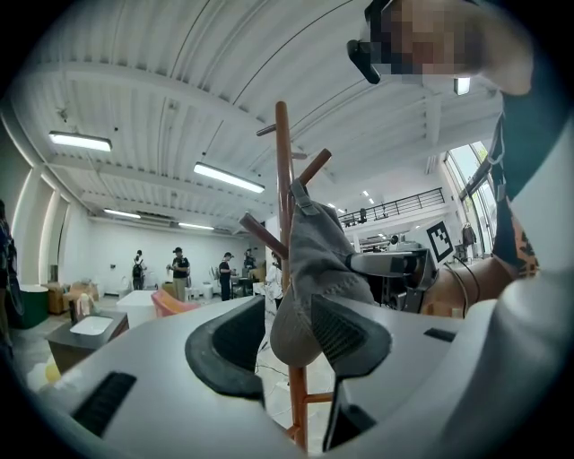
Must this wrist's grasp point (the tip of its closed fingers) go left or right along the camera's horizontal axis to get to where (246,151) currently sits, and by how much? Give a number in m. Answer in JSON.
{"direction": "left", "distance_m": 0.648}

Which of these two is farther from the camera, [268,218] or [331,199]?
[268,218]

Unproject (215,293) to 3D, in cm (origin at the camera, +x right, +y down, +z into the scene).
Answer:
(-274.3, 244.2, 447.7)

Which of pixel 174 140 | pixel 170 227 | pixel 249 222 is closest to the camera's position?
pixel 249 222

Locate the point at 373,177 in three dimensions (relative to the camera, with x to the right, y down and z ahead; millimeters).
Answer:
(1635, -987, 2262)

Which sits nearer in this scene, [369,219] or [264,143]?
[264,143]

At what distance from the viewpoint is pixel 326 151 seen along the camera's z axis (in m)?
0.197

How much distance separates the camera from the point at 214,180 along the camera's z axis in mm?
2452

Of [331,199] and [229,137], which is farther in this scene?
[331,199]

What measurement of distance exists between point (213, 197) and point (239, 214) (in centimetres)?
153.7

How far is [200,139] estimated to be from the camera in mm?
1465

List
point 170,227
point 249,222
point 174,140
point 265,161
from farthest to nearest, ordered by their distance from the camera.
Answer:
point 170,227
point 265,161
point 174,140
point 249,222

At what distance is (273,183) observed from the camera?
2795 mm

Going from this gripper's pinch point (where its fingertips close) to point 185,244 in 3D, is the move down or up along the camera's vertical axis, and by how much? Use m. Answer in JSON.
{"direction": "down", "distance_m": 0.481}

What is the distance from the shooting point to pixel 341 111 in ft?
4.196

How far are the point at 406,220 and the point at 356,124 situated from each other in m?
6.447

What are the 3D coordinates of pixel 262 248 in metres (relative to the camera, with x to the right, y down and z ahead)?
(-0.922, 0.698, 4.714)

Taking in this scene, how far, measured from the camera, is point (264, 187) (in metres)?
2.320

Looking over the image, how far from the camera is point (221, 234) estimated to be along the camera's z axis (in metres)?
4.771

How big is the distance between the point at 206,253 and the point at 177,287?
175.1 centimetres

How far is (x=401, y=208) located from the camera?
5.944 metres

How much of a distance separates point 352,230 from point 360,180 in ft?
16.269

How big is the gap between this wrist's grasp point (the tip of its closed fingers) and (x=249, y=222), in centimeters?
10.3

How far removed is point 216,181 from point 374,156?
306.6 cm

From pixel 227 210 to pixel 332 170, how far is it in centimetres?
314.3

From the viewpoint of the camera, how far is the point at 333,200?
3.192 meters

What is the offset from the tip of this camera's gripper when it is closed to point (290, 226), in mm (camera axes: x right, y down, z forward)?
(-5, -58, 122)
